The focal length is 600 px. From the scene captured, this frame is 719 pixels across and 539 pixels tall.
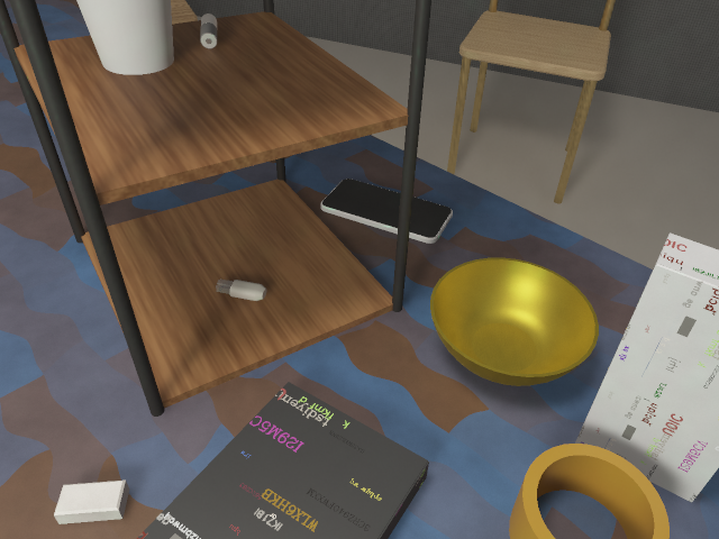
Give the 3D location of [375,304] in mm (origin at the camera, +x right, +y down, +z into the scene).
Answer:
(16, 35, 581)

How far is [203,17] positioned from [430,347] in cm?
36.9

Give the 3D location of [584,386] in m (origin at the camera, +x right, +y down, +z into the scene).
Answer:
(0.200, 0.104, 0.519)

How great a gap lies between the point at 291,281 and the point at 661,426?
1.167ft

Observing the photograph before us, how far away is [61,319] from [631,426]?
0.502m

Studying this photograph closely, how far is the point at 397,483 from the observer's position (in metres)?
0.422

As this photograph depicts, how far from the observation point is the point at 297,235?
66.2cm

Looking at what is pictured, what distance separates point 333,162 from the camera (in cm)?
79.7

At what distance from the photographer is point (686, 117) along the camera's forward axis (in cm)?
252.0

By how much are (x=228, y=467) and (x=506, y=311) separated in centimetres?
29.5

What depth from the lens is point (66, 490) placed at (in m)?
0.426

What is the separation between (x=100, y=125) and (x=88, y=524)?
0.905ft

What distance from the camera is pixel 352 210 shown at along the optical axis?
700mm

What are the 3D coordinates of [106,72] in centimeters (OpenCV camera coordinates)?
(-20.2, -15.7, 49.0)

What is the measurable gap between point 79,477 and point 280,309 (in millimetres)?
213

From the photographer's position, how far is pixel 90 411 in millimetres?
494

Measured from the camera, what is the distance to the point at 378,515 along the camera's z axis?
40.4 cm

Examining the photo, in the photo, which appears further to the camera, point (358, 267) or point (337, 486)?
point (358, 267)

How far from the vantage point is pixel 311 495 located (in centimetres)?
41.5
